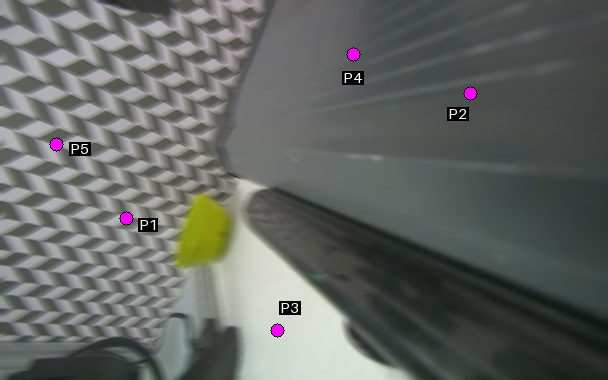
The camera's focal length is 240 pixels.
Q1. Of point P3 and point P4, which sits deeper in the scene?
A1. point P3

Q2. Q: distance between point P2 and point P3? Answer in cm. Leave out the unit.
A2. 22.7

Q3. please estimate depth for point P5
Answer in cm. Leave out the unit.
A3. 36.3

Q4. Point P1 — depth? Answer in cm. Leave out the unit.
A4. 44.2

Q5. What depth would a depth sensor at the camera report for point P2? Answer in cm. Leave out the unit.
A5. 3.8

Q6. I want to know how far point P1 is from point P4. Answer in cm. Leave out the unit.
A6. 51.6

